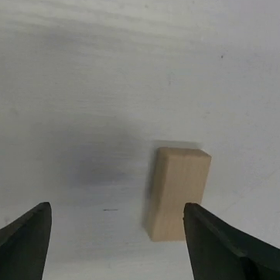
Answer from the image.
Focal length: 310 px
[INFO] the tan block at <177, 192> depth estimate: 19 centimetres
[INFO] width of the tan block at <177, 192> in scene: 4 centimetres
